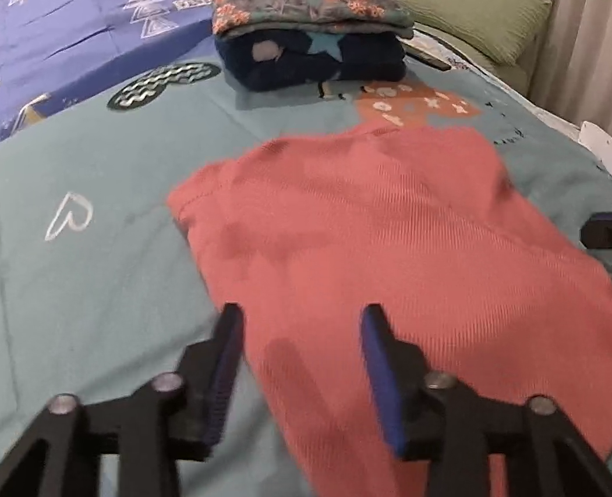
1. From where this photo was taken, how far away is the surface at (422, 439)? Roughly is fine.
About 6 cm
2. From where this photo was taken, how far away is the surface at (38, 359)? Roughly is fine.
About 15 cm
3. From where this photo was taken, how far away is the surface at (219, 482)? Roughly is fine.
About 12 cm
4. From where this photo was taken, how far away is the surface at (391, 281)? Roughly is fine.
About 16 cm
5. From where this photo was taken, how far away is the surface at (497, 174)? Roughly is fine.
About 21 cm
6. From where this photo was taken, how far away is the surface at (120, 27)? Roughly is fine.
About 57 cm
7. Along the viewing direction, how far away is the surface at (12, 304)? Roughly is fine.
About 17 cm
